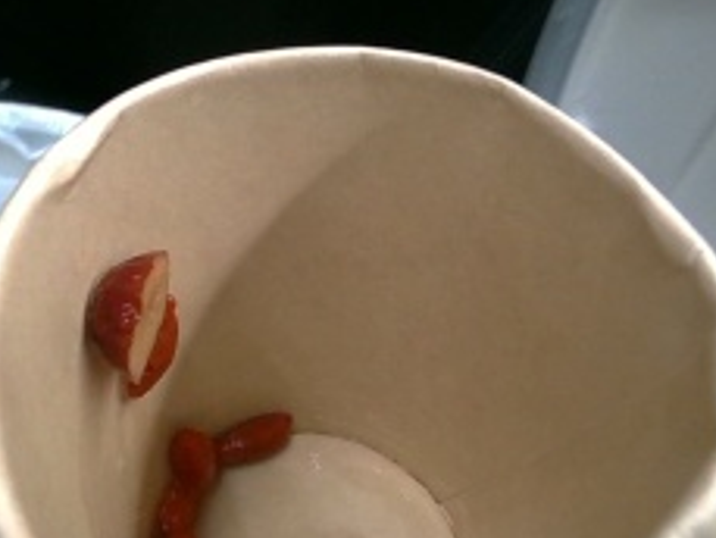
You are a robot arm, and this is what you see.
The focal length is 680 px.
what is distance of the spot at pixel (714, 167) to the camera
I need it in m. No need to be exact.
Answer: about 0.18 metres
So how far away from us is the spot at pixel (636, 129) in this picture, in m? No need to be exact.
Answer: about 0.20 metres
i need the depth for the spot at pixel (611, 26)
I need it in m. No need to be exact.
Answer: about 0.21 metres
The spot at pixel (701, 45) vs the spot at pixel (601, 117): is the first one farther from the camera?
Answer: no
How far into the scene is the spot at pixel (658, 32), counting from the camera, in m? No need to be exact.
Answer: about 0.19 metres
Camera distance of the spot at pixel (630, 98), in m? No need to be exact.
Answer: about 0.20 metres
